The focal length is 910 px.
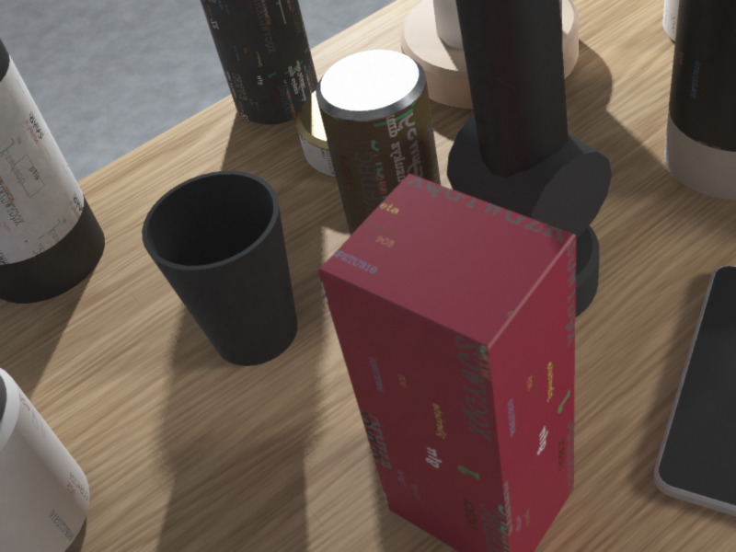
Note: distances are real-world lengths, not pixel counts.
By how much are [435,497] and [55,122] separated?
215.4cm

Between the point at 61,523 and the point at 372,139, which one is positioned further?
the point at 372,139

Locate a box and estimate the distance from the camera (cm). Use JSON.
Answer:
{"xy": [461, 362], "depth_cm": 32.5}

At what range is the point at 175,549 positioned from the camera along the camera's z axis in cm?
48.8

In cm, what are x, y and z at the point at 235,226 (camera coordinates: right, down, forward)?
(-8.0, -3.0, 55.7)

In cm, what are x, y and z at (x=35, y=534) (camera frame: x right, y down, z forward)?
(-17.0, 13.2, 46.8)

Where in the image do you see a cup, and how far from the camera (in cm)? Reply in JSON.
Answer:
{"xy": [237, 285], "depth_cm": 49.8}

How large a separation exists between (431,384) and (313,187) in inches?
13.31

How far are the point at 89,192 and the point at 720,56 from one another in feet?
1.50

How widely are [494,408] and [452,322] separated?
40 millimetres

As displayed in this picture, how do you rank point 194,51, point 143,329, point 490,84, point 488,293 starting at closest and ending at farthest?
point 488,293, point 490,84, point 143,329, point 194,51

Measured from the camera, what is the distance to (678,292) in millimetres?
548

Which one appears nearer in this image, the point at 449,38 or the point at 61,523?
the point at 61,523

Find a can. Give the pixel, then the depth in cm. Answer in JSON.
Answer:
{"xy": [376, 128], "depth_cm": 52.1}

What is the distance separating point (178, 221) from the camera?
53.8 cm

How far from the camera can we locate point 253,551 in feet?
1.57

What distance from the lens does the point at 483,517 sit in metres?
0.41

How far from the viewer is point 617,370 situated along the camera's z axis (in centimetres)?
51.8

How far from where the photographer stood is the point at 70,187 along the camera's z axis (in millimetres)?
612

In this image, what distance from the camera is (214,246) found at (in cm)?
56.2
